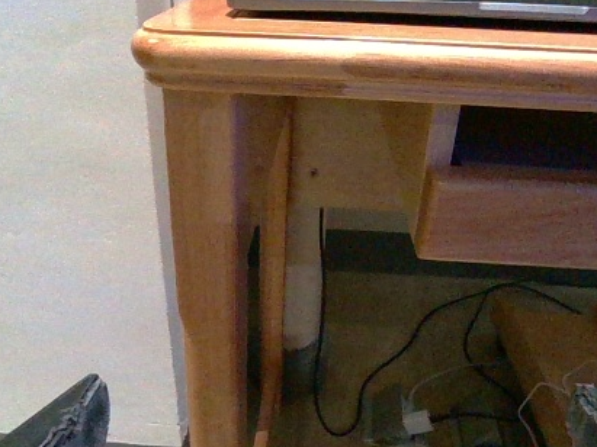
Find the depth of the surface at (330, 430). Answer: ~1055 millimeters.
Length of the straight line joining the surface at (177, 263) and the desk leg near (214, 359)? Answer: ~74 millimeters.
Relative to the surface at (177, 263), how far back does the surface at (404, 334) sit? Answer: ~989 millimeters.
